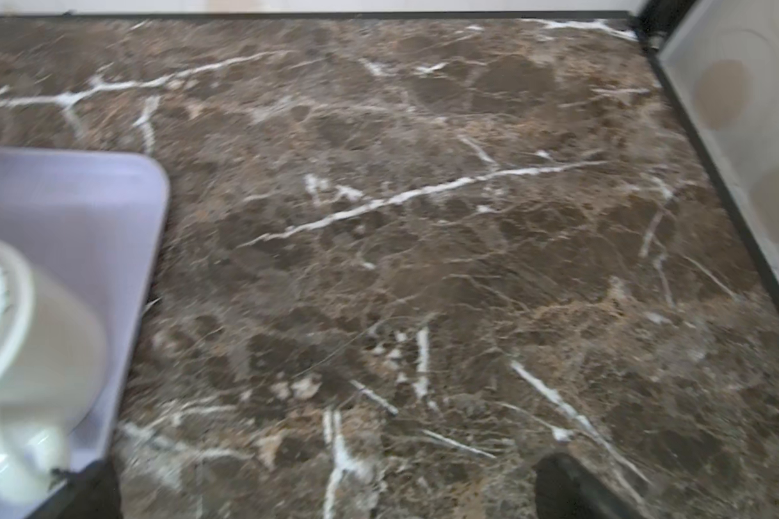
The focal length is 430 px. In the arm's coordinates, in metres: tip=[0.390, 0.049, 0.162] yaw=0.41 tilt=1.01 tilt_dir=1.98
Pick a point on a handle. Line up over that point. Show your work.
Handle: at (13, 476)
Spot straight below the gripper: (328, 497)
Error right in the picture ≈ -0.130 m
Error up in the picture ≈ 0.006 m
Picture right, in the arm's axes = (cos(yaw), sin(yaw)) = (cos(0.41), sin(0.41)) = (0.917, 0.399)
Picture up, in the arm's axes = (-sin(yaw), cos(yaw)) = (-0.399, 0.917)
Move = error right * picture right + error up * picture up = -0.130 * (0.917, 0.399) + 0.006 * (-0.399, 0.917) = (-0.122, -0.046) m
Goal = tip + move = (0.390, 0.049) + (-0.122, -0.046) = (0.268, 0.003) m
Distance to move = sqrt((-0.122)^2 + (-0.046)^2) = 0.130 m
Lined up to begin with (within 0.02 m)? 0.130 >= 0.02, so no
